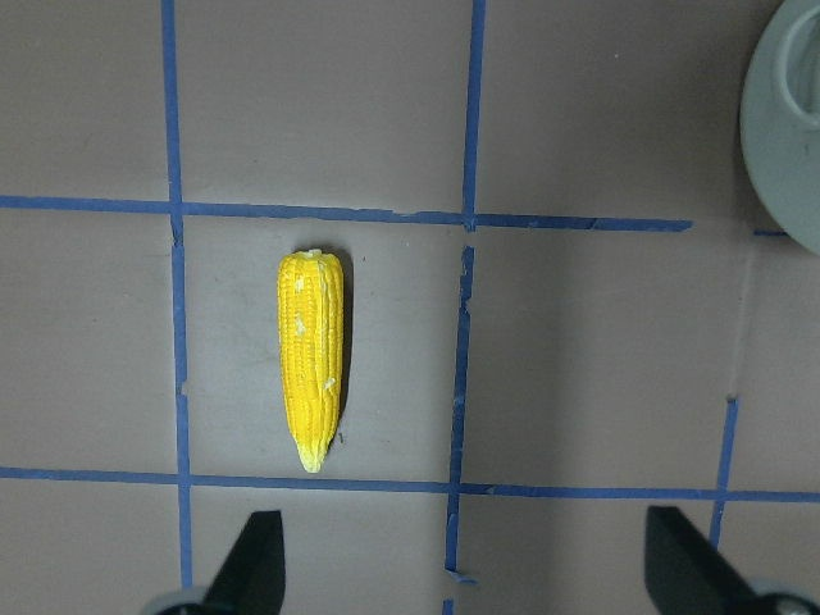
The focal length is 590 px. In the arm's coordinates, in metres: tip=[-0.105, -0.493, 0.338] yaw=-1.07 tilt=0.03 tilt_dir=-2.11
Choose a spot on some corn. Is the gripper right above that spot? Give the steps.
Corn: pixel (309, 287)
Where the gripper would land: (424, 321)
Error right in the picture ~ -0.087 m
Error up in the picture ~ 0.035 m
Picture right, in the arm's axes = (cos(yaw), sin(yaw)) = (cos(-1.07), sin(-1.07)) = (0.480, -0.877)
Picture up, in the arm's axes = (-sin(yaw), cos(yaw)) = (0.877, 0.480)
Move = error right * picture right + error up * picture up = -0.087 * (0.480, -0.877) + 0.035 * (0.877, 0.480) = (-0.011, 0.093) m
Goal = tip + move = (-0.105, -0.493) + (-0.011, 0.093) = (-0.116, -0.400) m
Distance to move = sqrt((-0.011)**2 + 0.093**2) = 0.094 m
Lined up (within 0.02 m)? 0.094 >= 0.02, so no
